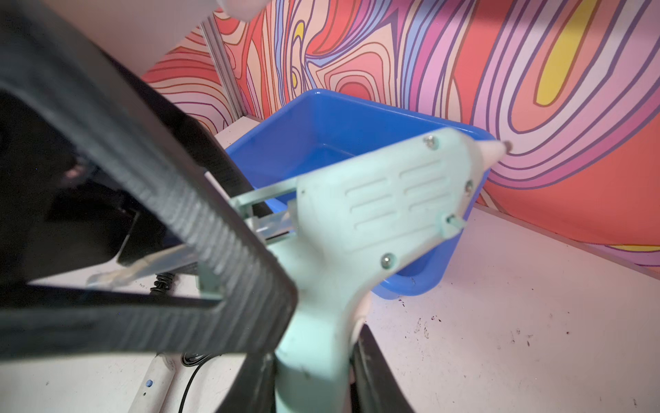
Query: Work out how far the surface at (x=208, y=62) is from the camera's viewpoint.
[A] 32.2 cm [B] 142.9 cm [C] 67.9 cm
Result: [C] 67.9 cm
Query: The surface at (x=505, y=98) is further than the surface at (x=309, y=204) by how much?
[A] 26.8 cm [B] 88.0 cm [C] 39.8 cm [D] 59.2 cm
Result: [A] 26.8 cm
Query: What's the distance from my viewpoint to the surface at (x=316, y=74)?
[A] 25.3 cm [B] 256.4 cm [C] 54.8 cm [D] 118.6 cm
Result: [C] 54.8 cm
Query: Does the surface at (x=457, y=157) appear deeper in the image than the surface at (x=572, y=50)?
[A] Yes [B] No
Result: [B] No
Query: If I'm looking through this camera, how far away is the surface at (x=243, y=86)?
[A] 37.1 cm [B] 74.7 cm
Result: [B] 74.7 cm
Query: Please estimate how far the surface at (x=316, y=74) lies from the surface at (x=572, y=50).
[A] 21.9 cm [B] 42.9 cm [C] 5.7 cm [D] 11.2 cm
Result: [B] 42.9 cm
